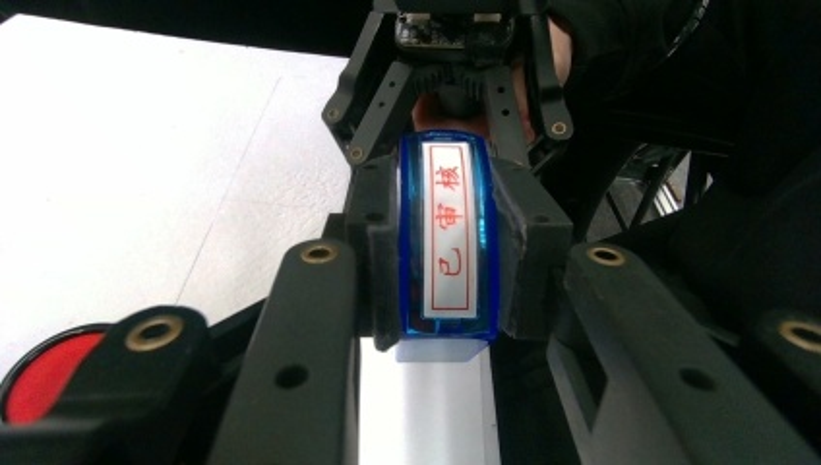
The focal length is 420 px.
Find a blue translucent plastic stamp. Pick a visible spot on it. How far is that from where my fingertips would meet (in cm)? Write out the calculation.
Where the fingertips would meet: pixel (429, 214), depth: about 10.8 cm
Blue translucent plastic stamp: pixel (448, 248), depth: about 9.7 cm
Ahead = object depth - fingertip depth = 9.7 - 10.8 = -1.1 cm
Right of the fingertips: about 0.4 cm
Down from the fingertips: about 0.8 cm
Distance = sqrt(ahead^2 + right^2 + down^2) = sqrt((-1.1)^2 + 0.4^2 + 0.8^2) = 1.4 cm
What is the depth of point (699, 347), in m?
0.056
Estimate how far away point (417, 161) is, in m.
0.105
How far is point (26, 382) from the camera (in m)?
0.211
